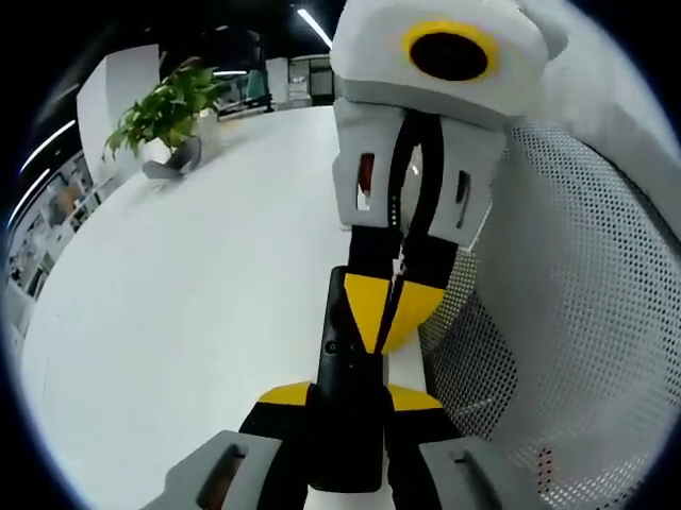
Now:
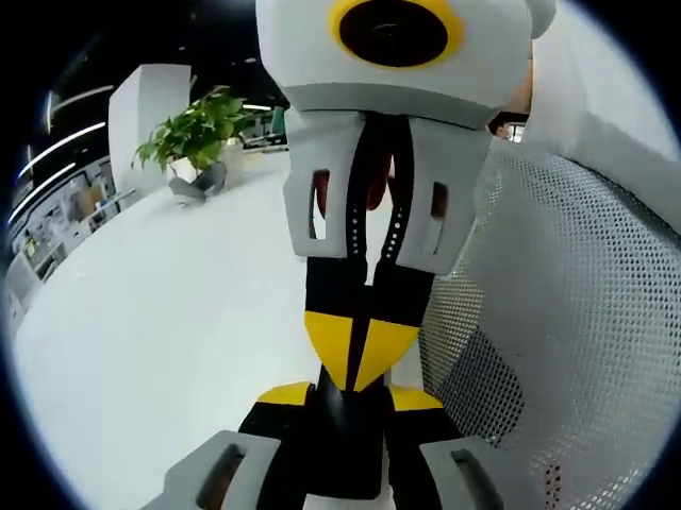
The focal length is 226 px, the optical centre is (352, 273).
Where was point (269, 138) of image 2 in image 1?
[246, 102]
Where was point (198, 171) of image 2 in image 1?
[172, 149]
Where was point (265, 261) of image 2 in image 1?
[251, 240]
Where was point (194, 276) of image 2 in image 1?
[179, 267]
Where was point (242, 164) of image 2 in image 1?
[218, 133]
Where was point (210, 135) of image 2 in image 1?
[181, 110]
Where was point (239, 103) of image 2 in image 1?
[210, 73]
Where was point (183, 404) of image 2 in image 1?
[191, 413]
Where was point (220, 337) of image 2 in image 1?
[215, 334]
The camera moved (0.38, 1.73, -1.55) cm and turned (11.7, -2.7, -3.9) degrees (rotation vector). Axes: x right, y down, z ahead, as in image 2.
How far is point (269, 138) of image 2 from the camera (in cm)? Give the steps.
In image 1: (246, 102)
Lens distortion: too large to triangulate
Estimated depth ≈ 138.8 cm
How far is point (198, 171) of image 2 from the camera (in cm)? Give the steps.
In image 1: (172, 149)
Lens distortion: too large to triangulate
Estimated depth ≈ 47.5 cm
